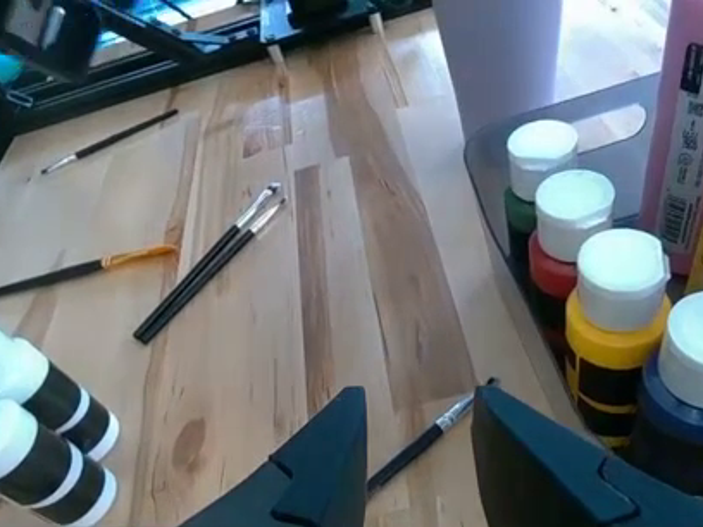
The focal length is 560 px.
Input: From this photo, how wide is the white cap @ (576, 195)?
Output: Side to side, the width of the white cap @ (576, 195) is about 2.4 centimeters.
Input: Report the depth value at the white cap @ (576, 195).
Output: The white cap @ (576, 195) is at a depth of 19.5 centimeters.
